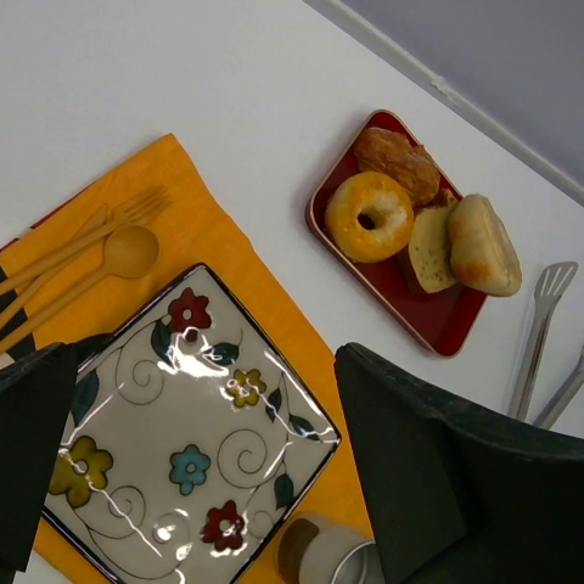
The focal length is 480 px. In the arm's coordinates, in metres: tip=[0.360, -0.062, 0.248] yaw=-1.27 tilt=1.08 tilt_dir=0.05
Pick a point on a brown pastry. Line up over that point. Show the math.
Brown pastry: at (383, 151)
Going straight down, the gripper lands at: (88, 357)
Offset right in the picture ≈ 0.272 m
Offset up in the picture ≈ 0.201 m
Picture right, in the arm's axes = (cos(yaw), sin(yaw)) = (cos(-1.27), sin(-1.27)) = (0.296, -0.955)
Picture up, in the arm's axes = (-sin(yaw), cos(yaw)) = (0.955, 0.296)
Move = offset right · picture right + offset up · picture up = 0.272 · (0.296, -0.955) + 0.201 · (0.955, 0.296) = (0.272, -0.200) m
Target = tip + move = (0.360, -0.062) + (0.272, -0.200) = (0.632, -0.262) m
Length of the move = √(0.272² + (-0.200)²) = 0.338 m
Lined up to begin with (within 0.02 m)? 0.338 ≥ 0.02, so no
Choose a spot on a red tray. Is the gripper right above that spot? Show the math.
Red tray: at (441, 319)
Going straight down, the gripper lands at: (88, 357)
Offset right in the picture ≈ 0.368 m
Offset up in the picture ≈ 0.041 m
Picture right, in the arm's axes = (cos(yaw), sin(yaw)) = (cos(-1.27), sin(-1.27)) = (0.296, -0.955)
Picture up, in the arm's axes = (-sin(yaw), cos(yaw)) = (0.955, 0.296)
Move = offset right · picture right + offset up · picture up = 0.368 · (0.296, -0.955) + 0.041 · (0.955, 0.296) = (0.148, -0.339) m
Target = tip + move = (0.360, -0.062) + (0.148, -0.339) = (0.508, -0.401) m
Length of the move = √(0.148² + (-0.339)²) = 0.370 m
Lined up (within 0.02 m)? 0.370 ≥ 0.02, so no
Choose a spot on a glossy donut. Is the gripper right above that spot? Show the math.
Glossy donut: at (370, 218)
Going straight down, the gripper lands at: (88, 357)
Offset right in the picture ≈ 0.263 m
Offset up in the picture ≈ 0.136 m
Picture right, in the arm's axes = (cos(yaw), sin(yaw)) = (cos(-1.27), sin(-1.27)) = (0.296, -0.955)
Picture up, in the arm's axes = (-sin(yaw), cos(yaw)) = (0.955, 0.296)
Move = offset right · picture right + offset up · picture up = 0.263 · (0.296, -0.955) + 0.136 · (0.955, 0.296) = (0.208, -0.211) m
Target = tip + move = (0.360, -0.062) + (0.208, -0.211) = (0.568, -0.273) m
Length of the move = √(0.208² + (-0.211)²) = 0.296 m
Lined up (within 0.02 m)? 0.296 ≥ 0.02, so no
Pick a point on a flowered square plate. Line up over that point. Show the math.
Flowered square plate: at (197, 438)
Going straight down, the gripper lands at: (88, 357)
Offset right in the picture ≈ 0.089 m
Offset up in the picture ≈ -0.064 m
Picture right, in the arm's axes = (cos(yaw), sin(yaw)) = (cos(-1.27), sin(-1.27)) = (0.296, -0.955)
Picture up, in the arm's axes = (-sin(yaw), cos(yaw)) = (0.955, 0.296)
Move = offset right · picture right + offset up · picture up = 0.089 · (0.296, -0.955) + (-0.064) · (0.955, 0.296) = (-0.035, -0.104) m
Target = tip + move = (0.360, -0.062) + (-0.035, -0.104) = (0.325, -0.166) m
Length of the move = √((-0.035)² + (-0.104)²) = 0.110 m
Lined up to begin with (within 0.02 m)? 0.110 ≥ 0.02, so no
